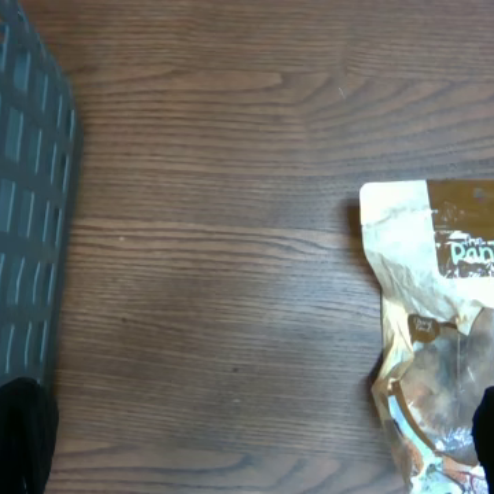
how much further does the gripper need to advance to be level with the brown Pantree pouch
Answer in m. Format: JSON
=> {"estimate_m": 0.178}
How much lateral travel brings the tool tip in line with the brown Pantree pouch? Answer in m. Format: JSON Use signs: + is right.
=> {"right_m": 0.128}
